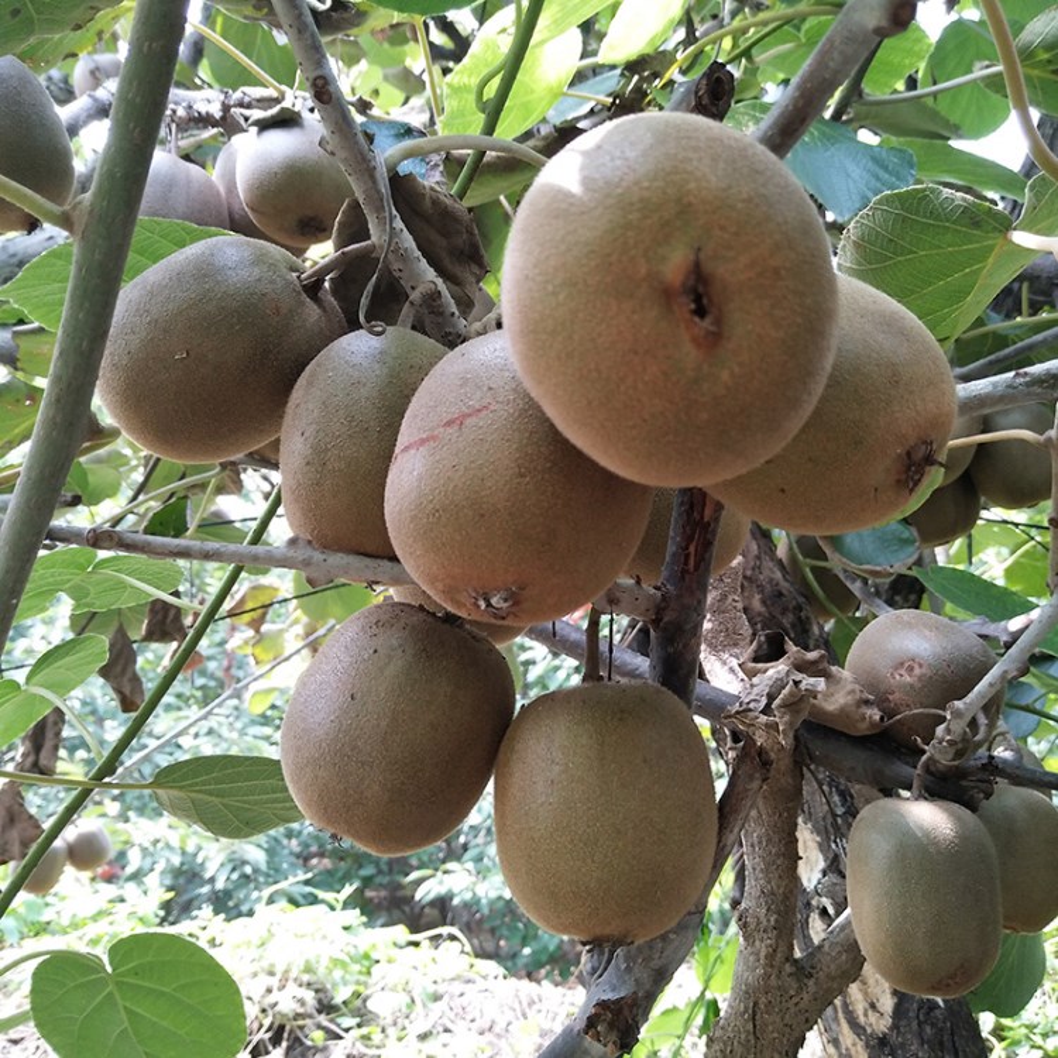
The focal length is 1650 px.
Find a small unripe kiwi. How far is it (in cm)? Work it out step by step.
Position in the image: (670, 299)
Edges: (628, 119), (735, 505)
Apparent span = sqrt((735 - 628)^2 + (505 - 119)^2) = 401 px
Physical span: about 6.3 cm
Distance = focal length * physical span / apparent span = 1650 * 6.3 / 401 = 25.9 cm
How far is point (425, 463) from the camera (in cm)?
29.6
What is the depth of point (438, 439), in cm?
29.7
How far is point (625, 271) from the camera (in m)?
0.257
